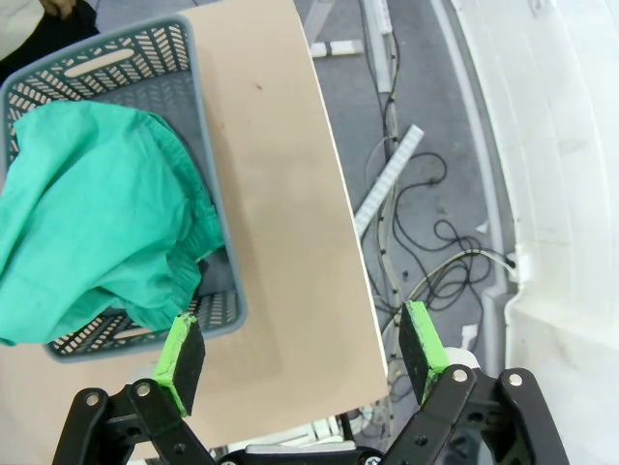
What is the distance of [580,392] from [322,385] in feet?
3.986

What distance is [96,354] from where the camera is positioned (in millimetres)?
283

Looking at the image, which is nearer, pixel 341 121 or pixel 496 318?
pixel 341 121

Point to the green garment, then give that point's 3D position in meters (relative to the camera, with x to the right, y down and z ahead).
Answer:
(87,223), at (-0.178, -0.013, 0.244)

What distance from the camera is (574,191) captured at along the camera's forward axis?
101.6cm

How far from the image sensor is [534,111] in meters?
1.107

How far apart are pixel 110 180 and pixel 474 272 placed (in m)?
1.549

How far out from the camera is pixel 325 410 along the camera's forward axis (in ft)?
1.522

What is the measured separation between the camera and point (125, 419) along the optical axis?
0.260ft

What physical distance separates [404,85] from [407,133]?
212 millimetres

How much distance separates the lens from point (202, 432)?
438mm

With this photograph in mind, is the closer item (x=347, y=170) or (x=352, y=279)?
(x=352, y=279)

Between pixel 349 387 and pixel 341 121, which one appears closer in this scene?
pixel 349 387

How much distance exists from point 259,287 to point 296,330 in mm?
75

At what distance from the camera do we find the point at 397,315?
1451 millimetres

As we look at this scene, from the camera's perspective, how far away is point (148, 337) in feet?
1.032

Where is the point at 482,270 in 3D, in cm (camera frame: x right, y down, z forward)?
(79.5, 14.7, 150.0)

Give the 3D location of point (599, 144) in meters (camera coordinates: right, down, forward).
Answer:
(0.942, -0.306, 0.842)
